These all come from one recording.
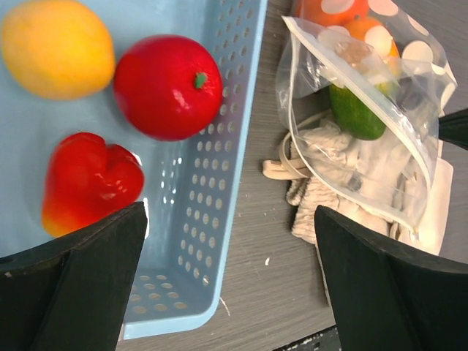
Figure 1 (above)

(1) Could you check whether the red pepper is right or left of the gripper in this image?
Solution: left
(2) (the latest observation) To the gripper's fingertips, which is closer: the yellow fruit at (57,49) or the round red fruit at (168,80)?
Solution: round red fruit
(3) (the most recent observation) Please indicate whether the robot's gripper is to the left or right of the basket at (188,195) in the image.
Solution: right
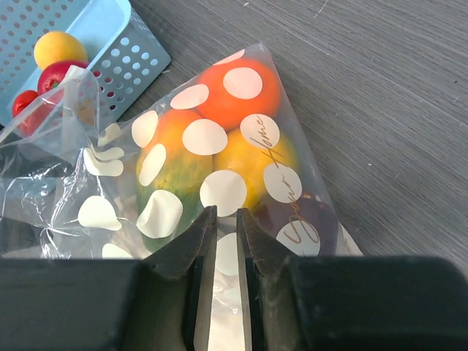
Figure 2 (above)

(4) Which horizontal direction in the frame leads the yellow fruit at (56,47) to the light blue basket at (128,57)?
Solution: right
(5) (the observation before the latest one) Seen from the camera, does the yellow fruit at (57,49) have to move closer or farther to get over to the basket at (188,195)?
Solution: farther
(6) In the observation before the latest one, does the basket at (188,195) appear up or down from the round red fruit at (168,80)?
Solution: down
